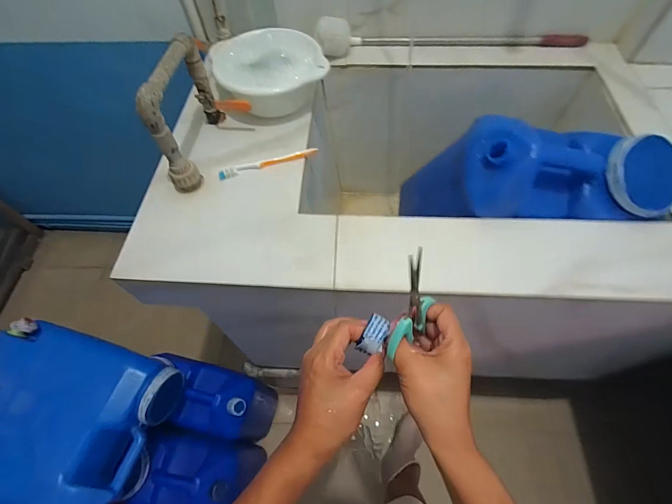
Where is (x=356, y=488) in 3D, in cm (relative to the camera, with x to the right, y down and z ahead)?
(6.6, 77.1, 110.8)

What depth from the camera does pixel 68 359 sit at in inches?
28.76

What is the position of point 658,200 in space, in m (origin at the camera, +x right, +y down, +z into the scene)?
(0.470, -0.075, 0.496)

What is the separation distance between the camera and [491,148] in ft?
1.639

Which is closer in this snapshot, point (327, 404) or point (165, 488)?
point (327, 404)

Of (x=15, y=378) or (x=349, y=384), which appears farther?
(x=15, y=378)

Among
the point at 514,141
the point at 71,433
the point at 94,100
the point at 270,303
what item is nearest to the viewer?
the point at 514,141

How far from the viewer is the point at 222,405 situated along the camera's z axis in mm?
849

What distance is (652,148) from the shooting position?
503 millimetres

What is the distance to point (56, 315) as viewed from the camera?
1515 millimetres

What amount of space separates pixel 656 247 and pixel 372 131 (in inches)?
25.87

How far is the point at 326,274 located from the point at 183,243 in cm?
23.4

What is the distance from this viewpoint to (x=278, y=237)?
22.01 inches

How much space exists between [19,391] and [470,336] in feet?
2.926

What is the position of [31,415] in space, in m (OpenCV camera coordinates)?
(-0.609, 0.327, 0.681)

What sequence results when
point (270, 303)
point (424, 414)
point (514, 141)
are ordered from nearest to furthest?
point (424, 414), point (514, 141), point (270, 303)

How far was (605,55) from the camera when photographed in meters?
0.720

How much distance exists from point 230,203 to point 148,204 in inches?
5.27

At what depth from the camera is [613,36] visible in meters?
0.732

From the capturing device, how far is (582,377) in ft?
2.315

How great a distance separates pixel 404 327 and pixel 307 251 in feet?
0.885

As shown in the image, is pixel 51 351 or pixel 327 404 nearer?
pixel 327 404

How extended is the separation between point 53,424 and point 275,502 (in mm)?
687
